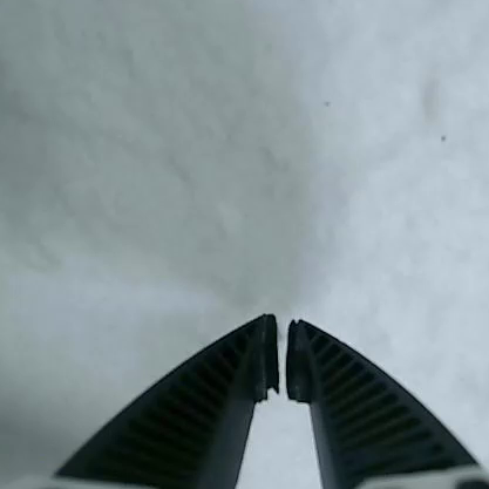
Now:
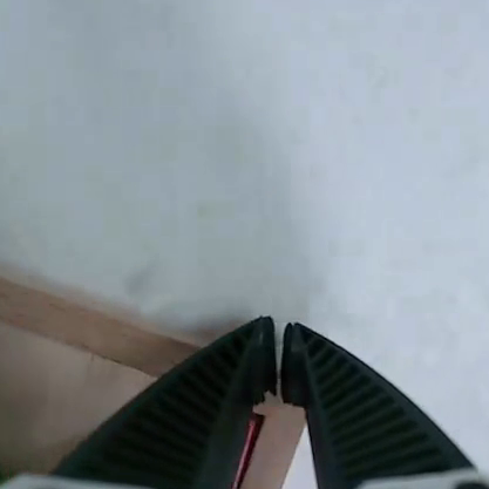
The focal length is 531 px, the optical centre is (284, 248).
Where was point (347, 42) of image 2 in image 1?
out of view
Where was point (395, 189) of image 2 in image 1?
out of view
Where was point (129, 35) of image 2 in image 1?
out of view
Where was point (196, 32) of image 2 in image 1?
out of view
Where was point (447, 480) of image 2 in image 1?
on the gripper
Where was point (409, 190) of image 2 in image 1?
out of view
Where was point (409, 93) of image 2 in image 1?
out of view
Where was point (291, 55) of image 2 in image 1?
out of view
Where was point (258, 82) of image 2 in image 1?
out of view
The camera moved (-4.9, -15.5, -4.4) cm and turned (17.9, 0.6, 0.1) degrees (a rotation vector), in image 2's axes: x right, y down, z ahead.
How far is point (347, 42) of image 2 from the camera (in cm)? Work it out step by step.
Match in image 1: out of view, so can't triangulate
Depth ≈ 14.5 cm
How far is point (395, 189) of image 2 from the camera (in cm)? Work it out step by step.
Match in image 1: out of view, so can't triangulate
Depth ≈ 14.8 cm
